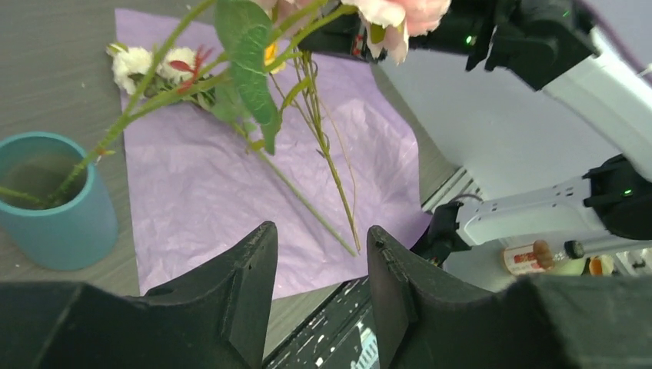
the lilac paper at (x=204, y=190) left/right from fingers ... Left: 19.0 centimeters
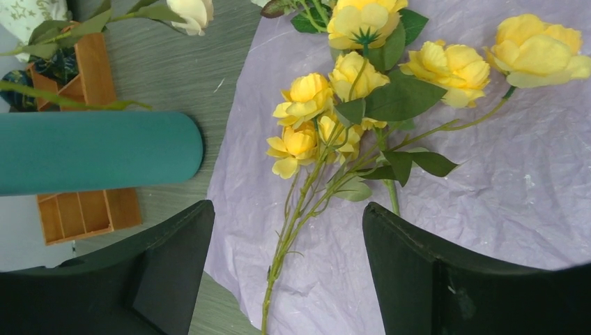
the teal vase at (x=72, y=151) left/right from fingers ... Left: 20.1 centimeters
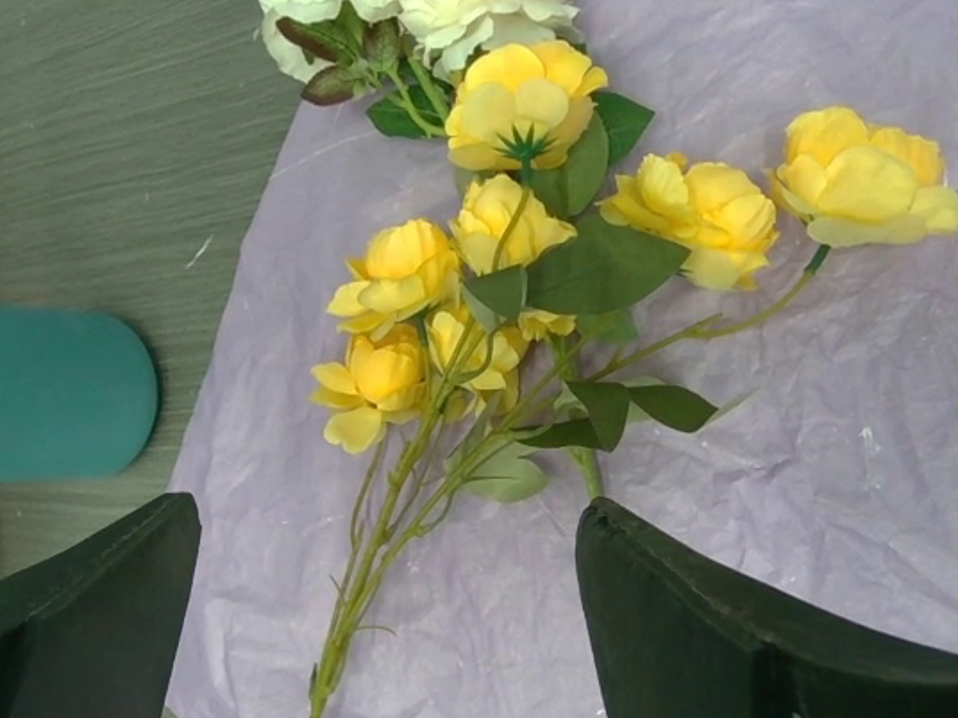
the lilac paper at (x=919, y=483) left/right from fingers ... Right: 18.7 centimeters
